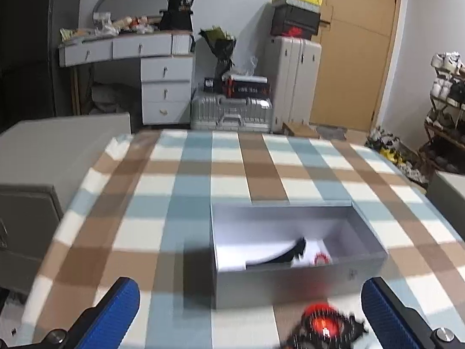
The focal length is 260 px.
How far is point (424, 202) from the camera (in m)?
0.482
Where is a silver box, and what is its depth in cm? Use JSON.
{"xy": [212, 112], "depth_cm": 142.3}
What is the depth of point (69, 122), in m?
0.533
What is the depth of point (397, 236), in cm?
37.6
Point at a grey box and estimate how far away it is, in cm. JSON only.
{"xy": [258, 231], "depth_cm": 31.8}
